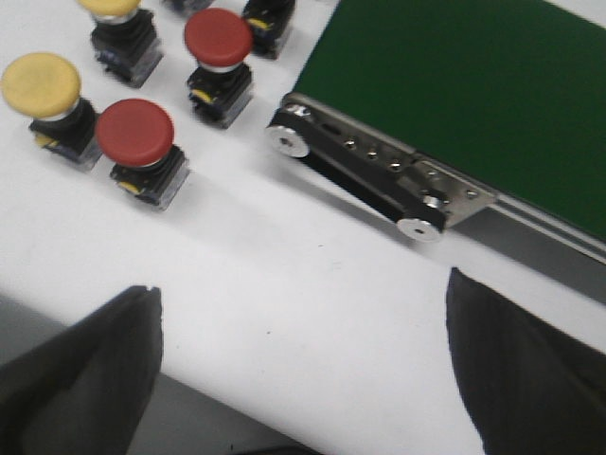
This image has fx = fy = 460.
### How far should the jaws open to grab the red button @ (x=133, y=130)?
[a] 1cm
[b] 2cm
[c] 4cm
c

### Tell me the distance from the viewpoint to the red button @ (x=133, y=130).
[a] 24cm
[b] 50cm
a

